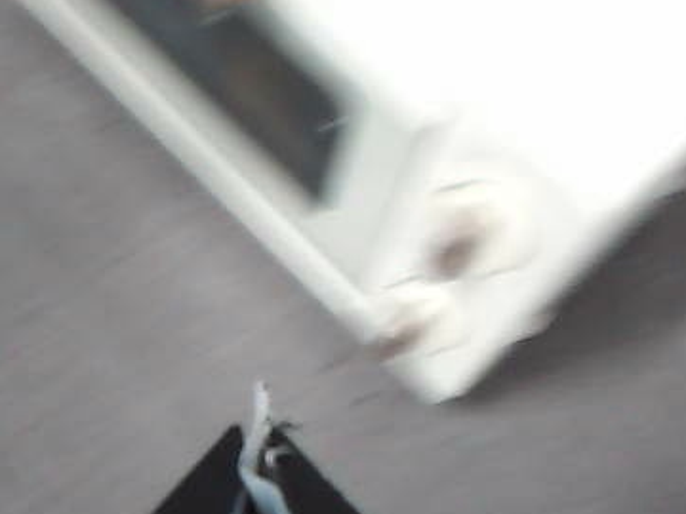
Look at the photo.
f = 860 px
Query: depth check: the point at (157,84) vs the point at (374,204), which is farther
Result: The point at (157,84).
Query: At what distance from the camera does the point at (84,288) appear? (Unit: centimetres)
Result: 43.0 centimetres.
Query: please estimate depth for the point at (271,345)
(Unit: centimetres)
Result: 43.4 centimetres.
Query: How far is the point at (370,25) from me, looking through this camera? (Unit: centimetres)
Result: 28.6 centimetres.
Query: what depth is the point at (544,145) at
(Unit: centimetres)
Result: 26.8 centimetres.
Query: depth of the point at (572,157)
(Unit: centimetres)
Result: 26.6 centimetres.
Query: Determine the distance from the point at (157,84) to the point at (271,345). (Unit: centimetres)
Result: 14.8 centimetres.
